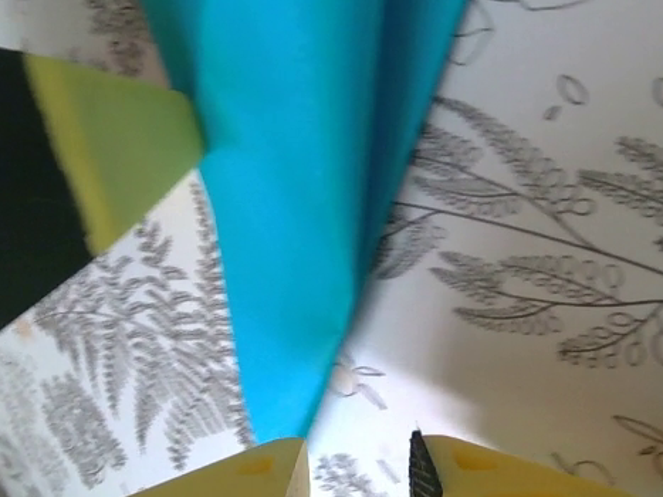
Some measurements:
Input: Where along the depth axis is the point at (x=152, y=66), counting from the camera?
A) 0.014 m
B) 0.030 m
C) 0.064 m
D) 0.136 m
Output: D
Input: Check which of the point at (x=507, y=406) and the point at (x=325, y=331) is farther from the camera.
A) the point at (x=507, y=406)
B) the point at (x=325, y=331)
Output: B
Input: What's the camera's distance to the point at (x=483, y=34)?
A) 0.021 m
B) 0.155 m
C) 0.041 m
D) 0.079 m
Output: D
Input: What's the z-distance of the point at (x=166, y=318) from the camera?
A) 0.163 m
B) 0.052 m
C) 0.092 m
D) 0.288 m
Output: A
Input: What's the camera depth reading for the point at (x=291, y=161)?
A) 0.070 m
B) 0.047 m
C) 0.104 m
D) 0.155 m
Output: C
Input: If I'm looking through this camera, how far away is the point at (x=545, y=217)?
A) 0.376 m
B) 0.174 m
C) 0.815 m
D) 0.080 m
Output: D
